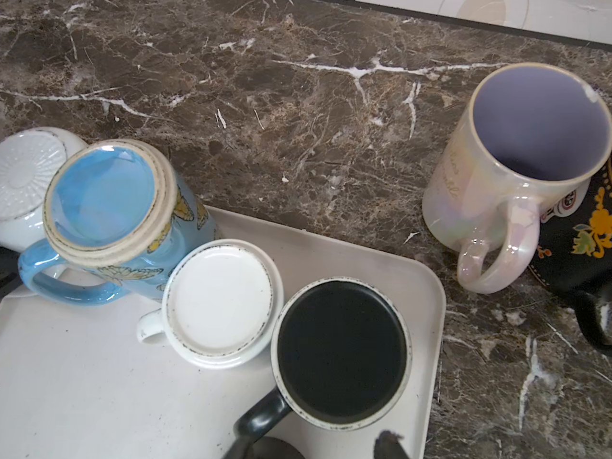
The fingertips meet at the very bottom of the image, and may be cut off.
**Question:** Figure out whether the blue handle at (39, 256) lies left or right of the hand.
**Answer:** Left

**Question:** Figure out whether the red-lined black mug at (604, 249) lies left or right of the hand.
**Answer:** Right

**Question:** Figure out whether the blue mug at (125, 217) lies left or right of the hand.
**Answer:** Left

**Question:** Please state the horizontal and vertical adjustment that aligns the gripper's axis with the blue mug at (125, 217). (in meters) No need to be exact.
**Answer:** 0.11 meters left and 0.03 meters up

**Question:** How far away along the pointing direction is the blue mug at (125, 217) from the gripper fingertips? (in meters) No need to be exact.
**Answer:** 0.12 meters

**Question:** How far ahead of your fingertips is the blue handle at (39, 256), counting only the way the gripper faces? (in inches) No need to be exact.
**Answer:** 5 inches

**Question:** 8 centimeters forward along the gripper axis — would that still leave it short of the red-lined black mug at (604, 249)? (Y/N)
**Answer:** Y

